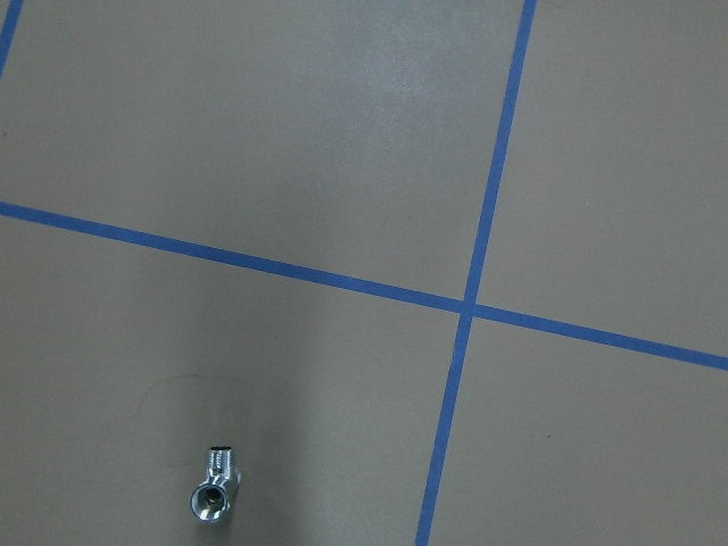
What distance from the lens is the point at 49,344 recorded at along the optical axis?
39.4 centimetres

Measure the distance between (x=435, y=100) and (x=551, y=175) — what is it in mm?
112

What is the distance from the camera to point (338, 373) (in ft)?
1.33

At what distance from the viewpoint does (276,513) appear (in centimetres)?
39.5

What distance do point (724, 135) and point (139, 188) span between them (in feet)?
1.57

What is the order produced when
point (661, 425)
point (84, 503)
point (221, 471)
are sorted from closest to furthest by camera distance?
point (221, 471)
point (84, 503)
point (661, 425)

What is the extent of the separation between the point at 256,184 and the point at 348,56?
0.420ft

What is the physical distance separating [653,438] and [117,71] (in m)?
0.51

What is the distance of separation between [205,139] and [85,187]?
98 millimetres

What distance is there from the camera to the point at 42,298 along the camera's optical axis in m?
0.40

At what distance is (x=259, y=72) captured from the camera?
1.371 ft

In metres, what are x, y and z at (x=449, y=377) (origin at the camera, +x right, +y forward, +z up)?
(0.067, 0.409, -0.083)

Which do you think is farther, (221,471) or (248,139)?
(248,139)

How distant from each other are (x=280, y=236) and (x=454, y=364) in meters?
0.17

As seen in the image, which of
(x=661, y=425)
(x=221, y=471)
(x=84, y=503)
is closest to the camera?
(x=221, y=471)

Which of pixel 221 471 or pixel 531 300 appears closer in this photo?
pixel 221 471

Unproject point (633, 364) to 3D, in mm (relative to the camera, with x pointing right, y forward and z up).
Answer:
(214, 418, -75)

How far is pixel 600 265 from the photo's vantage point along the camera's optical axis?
0.42 metres

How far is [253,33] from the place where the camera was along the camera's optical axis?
16.53 inches

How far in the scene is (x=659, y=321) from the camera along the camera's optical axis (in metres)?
0.42

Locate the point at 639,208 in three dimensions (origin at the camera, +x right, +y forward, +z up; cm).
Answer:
(22.4, 42.7, 5.1)

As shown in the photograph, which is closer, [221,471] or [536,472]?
[221,471]

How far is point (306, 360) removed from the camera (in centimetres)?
40.4
